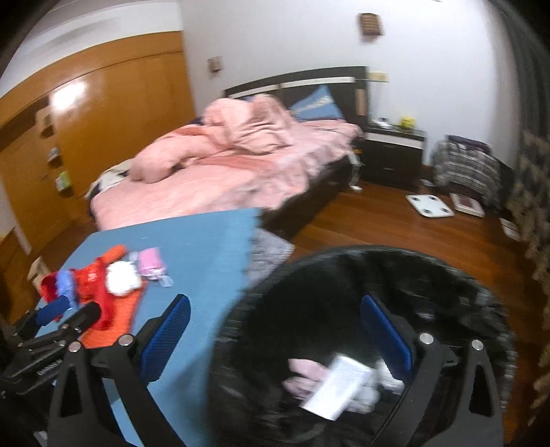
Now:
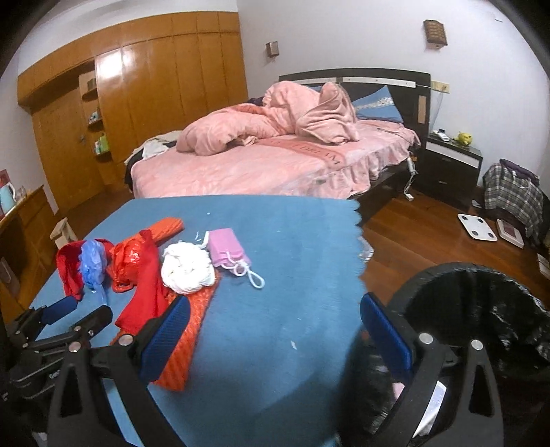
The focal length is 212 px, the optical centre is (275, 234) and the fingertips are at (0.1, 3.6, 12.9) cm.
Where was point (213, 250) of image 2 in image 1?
[140, 264]
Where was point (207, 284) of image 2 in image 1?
[135, 287]
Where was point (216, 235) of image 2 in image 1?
[144, 253]
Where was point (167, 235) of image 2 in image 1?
[115, 258]
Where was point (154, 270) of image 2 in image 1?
[104, 284]
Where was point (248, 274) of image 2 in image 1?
[162, 278]
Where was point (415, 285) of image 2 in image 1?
[287, 272]
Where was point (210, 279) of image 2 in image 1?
[138, 284]
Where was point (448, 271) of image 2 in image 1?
[329, 256]
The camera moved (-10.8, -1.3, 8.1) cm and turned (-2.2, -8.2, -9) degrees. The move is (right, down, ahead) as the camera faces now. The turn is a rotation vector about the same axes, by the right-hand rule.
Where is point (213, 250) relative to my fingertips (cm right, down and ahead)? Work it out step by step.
In image 1: (140, 264)
Lens distortion: too large to triangulate
Depth ≈ 25.0 cm
Right of the camera ≈ -7.6 cm
Down from the camera ≈ 1.9 cm
From the fingertips = (right, down, depth) - fingertips = (-7.6, 1.9, 25.0) - (0.1, 3.6, 12.9) = (-7.7, -1.7, 12.1) cm
Between the fingers? no
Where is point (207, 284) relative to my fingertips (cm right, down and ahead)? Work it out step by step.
In image 1: (135, 287)
Lens distortion: too large to triangulate
Depth ≈ 19.9 cm
Right of the camera ≈ -6.8 cm
Down from the camera ≈ 4.9 cm
From the fingertips = (right, down, depth) - fingertips = (-6.8, 4.9, 19.9) - (0.1, 3.6, 12.9) = (-6.9, 1.3, 7.0) cm
Between the fingers? no
